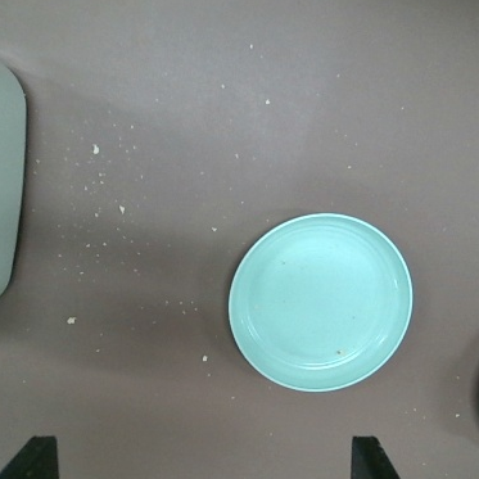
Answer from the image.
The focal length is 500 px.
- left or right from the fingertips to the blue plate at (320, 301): right
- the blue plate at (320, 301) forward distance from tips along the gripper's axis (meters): 0.39
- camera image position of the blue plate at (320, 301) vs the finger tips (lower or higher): higher
